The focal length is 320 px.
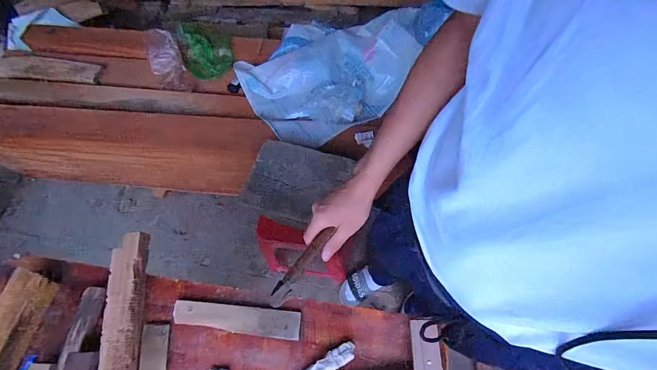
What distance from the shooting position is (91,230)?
63.17 inches

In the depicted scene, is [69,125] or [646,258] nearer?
[646,258]

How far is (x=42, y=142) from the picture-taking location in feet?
4.54

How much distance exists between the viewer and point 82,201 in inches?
60.84

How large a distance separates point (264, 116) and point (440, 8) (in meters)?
0.77

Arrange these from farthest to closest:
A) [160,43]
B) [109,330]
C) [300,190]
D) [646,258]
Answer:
[160,43] > [300,190] > [109,330] > [646,258]

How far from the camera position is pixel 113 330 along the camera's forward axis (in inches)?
20.05

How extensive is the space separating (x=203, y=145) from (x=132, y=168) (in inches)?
17.20

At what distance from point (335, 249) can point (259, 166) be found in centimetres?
57.3

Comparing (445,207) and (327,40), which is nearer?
(445,207)

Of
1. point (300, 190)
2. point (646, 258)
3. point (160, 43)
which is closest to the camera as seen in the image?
point (646, 258)

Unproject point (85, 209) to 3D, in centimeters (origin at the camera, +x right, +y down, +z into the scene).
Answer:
(-118.7, 11.7, 155.7)

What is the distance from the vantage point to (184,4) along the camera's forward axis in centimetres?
214.6

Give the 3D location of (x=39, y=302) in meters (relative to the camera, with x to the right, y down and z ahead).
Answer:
(-0.503, 0.205, 0.556)

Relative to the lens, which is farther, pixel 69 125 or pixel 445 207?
pixel 69 125

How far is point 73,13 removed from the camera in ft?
7.00

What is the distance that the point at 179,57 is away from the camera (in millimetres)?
1455

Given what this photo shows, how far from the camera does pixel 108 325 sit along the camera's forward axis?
51.1cm

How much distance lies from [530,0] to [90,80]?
2.07 m

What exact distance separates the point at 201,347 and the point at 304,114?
89.2 cm

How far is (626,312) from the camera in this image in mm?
224

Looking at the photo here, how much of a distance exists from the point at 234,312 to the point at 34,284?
360 mm

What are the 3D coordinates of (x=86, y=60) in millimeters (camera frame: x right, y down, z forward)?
(-1233, -632, 1624)
